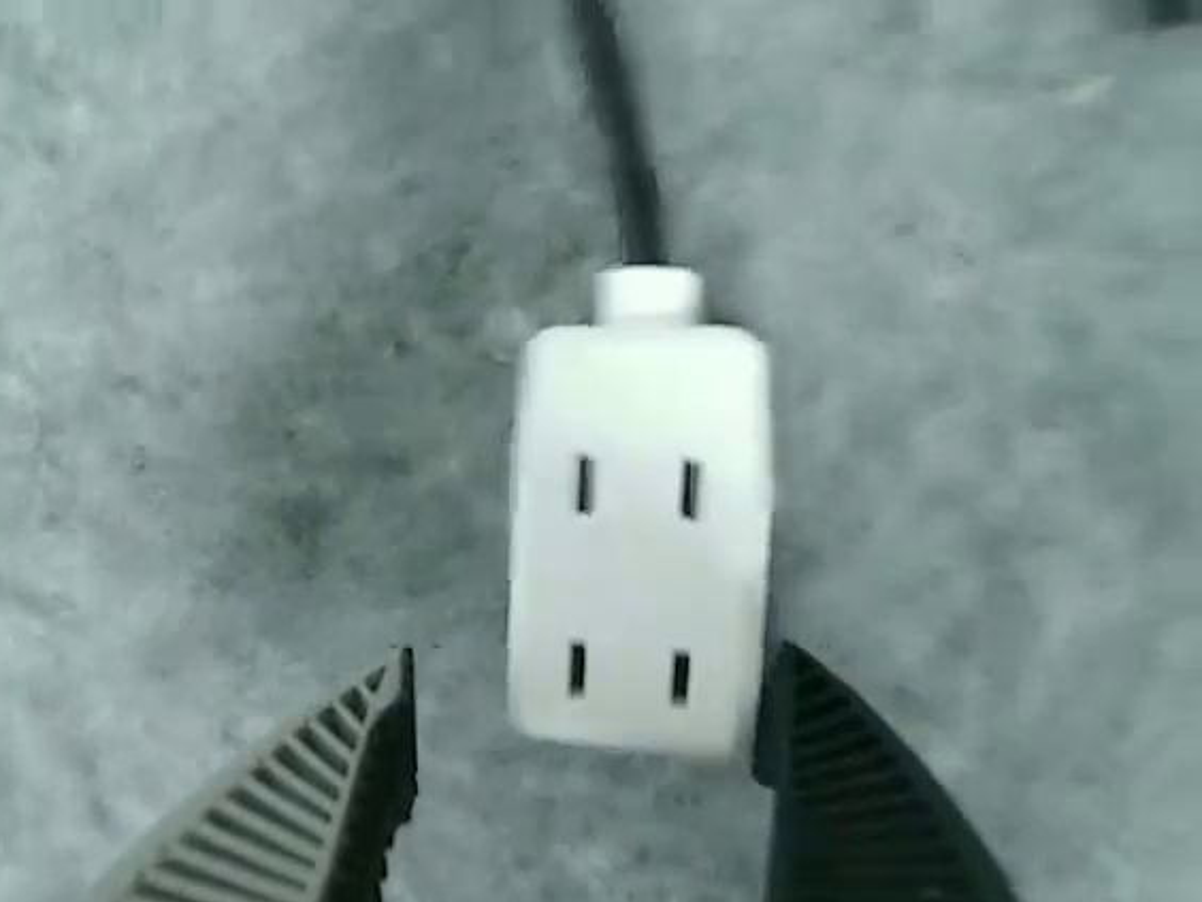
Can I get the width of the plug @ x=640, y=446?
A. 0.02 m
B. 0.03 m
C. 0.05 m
B
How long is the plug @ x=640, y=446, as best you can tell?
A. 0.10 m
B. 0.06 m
B
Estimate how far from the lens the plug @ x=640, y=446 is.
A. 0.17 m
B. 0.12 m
B
